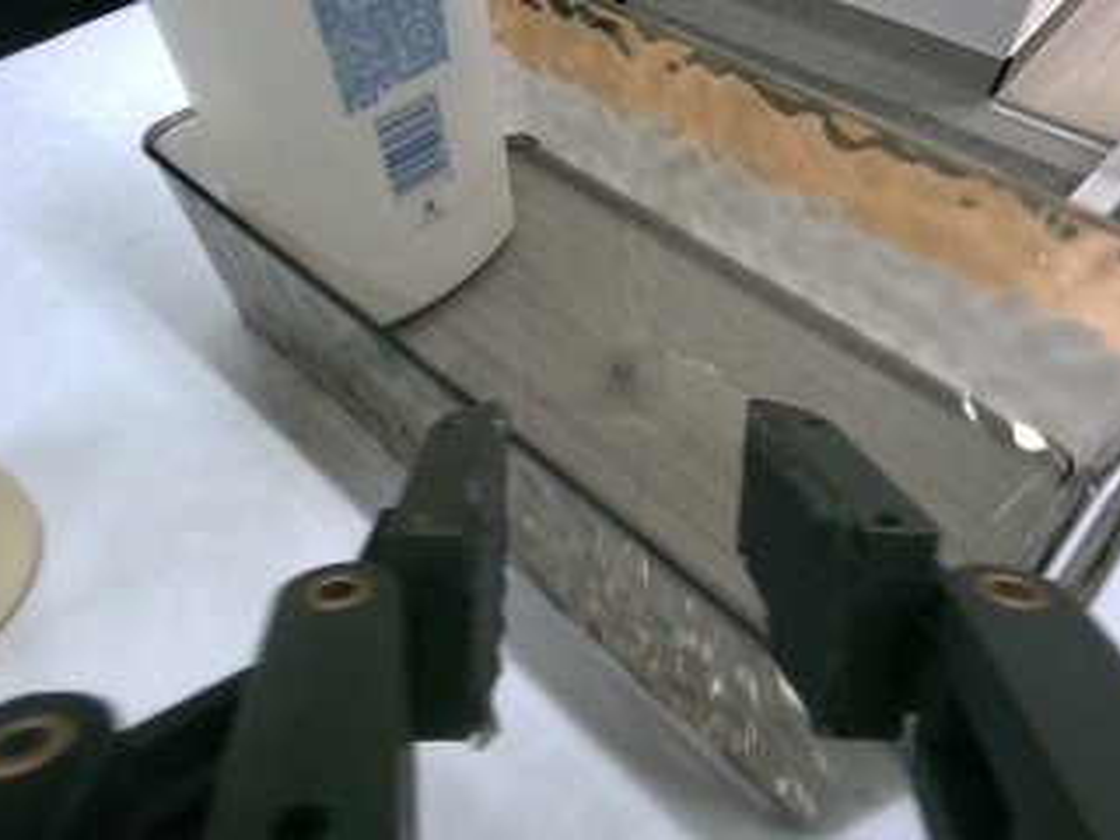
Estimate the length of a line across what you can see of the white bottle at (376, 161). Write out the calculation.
Actual size ≈ 9.4 cm
Edges: (215, 161), (505, 161)
Size in the image = 505 - 215 = 290 px
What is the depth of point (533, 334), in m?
0.274
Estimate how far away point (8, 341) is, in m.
0.283
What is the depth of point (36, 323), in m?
0.287
